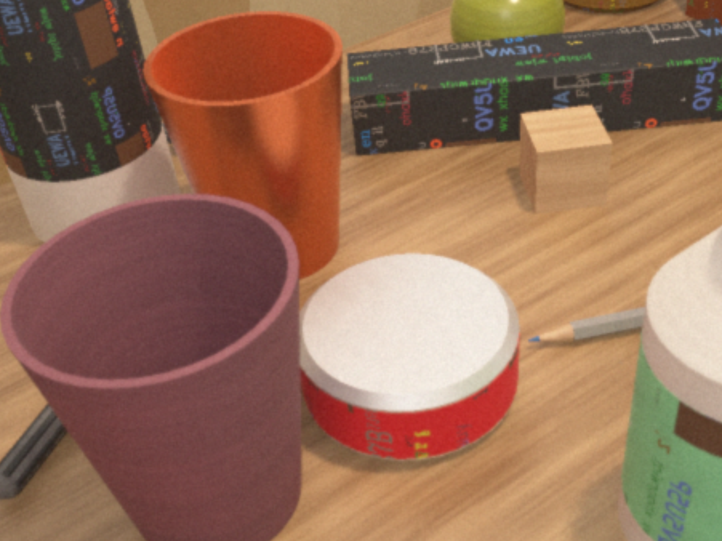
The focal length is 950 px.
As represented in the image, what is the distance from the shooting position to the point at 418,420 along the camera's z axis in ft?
1.07

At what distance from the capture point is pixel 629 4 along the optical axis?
1.961 feet

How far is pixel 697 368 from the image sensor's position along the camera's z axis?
0.789 ft

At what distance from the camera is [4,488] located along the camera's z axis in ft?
1.12

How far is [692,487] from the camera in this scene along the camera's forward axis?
0.27 metres

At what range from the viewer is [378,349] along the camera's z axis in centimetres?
34.1

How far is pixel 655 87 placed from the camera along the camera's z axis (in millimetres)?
485

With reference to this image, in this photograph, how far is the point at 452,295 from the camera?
0.36 metres

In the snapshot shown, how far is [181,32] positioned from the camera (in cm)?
41.0
